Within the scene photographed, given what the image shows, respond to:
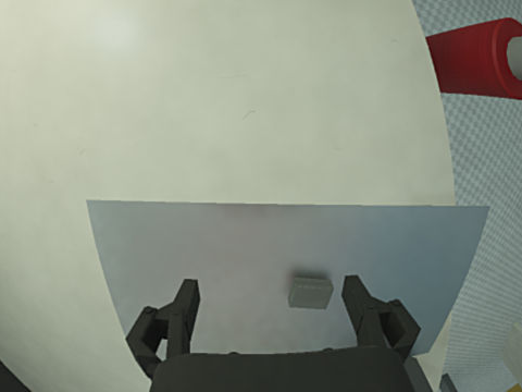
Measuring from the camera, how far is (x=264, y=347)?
0.311m

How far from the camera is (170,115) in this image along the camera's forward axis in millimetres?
218

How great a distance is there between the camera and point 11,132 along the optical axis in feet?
0.701

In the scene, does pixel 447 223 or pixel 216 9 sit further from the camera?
pixel 447 223

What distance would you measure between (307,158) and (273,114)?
47 mm

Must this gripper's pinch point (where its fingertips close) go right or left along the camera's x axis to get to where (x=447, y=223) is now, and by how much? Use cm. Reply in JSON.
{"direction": "right", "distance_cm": 19.7}

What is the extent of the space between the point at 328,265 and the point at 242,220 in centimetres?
9.8

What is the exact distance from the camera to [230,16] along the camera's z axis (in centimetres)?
19.1

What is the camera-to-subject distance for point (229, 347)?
310mm

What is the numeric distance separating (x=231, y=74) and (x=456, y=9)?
138.4 cm

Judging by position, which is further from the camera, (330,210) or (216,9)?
(330,210)

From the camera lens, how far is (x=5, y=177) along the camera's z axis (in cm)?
23.1

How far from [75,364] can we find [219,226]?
392mm

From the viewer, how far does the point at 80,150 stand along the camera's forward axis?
22.5 cm

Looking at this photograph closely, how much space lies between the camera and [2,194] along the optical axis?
0.238m

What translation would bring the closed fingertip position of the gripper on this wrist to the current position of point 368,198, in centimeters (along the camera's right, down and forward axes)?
(9.3, -5.2, 8.9)

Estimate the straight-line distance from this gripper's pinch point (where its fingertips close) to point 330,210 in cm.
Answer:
11.6

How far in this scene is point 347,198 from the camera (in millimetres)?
246

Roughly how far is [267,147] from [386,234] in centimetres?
14.7

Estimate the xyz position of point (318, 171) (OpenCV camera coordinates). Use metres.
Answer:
(0.049, -0.021, 0.237)

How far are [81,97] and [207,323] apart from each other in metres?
0.273

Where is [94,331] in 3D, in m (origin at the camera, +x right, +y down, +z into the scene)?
(-0.232, 0.188, 0.308)

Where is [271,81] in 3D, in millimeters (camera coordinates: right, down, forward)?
(8, -91, 211)
